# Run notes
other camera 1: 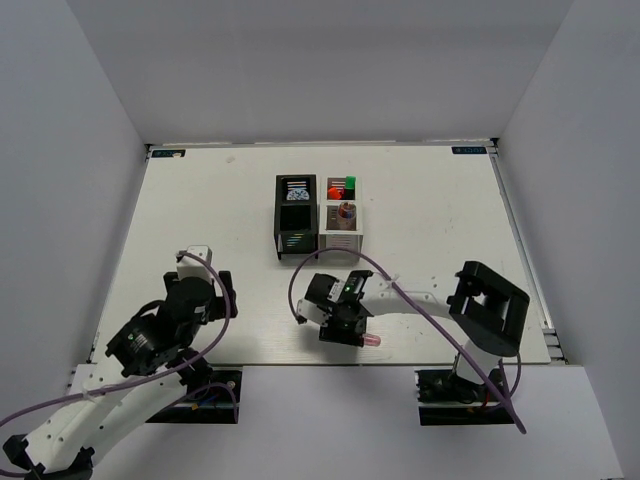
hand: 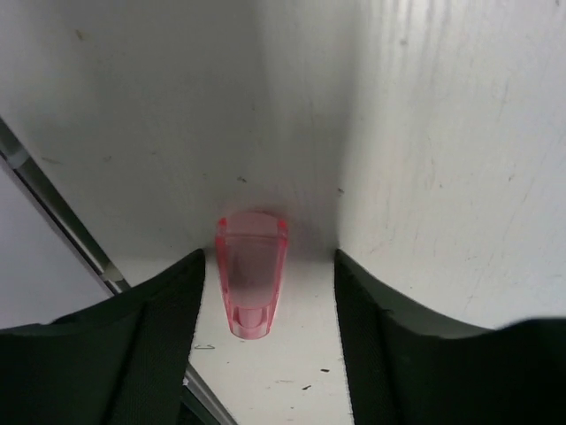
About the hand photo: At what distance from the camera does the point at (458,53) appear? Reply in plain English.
It's about 9 centimeters away.
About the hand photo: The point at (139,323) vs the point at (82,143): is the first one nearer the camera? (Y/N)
Y
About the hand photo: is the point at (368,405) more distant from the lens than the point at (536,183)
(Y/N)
N
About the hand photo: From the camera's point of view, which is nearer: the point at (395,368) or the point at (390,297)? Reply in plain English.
Should be the point at (395,368).
